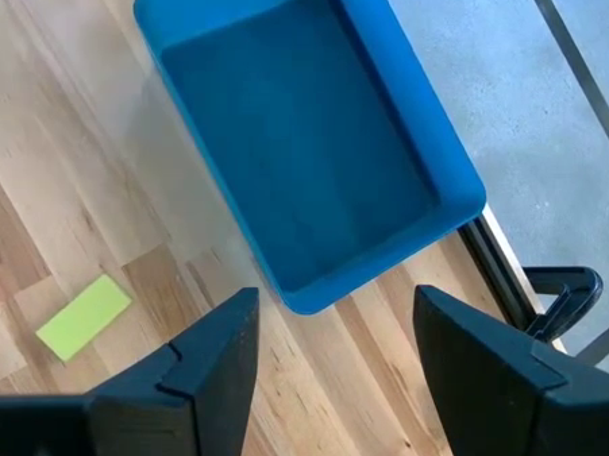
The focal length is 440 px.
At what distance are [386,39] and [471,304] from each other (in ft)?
0.825

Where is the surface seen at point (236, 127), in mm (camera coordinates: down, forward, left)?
(-86, 375, 58)

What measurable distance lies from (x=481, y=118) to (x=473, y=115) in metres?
0.032

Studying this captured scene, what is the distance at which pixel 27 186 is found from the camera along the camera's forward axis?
1.071 feet

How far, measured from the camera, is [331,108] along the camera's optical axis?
0.399 metres

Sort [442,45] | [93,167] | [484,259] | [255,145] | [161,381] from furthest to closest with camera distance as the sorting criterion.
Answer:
[442,45], [484,259], [255,145], [93,167], [161,381]

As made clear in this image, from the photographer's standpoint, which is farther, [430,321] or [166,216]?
[166,216]

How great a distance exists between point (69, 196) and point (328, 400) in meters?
0.266

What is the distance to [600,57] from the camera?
166.6 cm

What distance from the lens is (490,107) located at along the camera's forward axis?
1.500 meters

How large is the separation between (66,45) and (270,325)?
280mm

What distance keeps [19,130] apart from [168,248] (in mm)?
144

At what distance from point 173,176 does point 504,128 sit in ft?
4.688

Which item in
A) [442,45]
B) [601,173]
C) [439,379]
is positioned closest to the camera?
[439,379]

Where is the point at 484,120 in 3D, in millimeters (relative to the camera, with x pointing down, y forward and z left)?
(-364, 1488, -608)

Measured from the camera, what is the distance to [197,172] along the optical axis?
0.362 meters

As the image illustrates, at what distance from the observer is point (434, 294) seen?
9.9 centimetres

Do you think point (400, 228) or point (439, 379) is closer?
point (439, 379)

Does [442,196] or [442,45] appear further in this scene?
[442,45]

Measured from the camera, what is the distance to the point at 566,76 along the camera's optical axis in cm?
161.0

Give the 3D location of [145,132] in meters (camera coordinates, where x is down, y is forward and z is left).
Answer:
(-0.078, 0.354, 0.130)

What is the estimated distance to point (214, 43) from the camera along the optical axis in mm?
375

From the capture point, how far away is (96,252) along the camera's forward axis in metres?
0.335
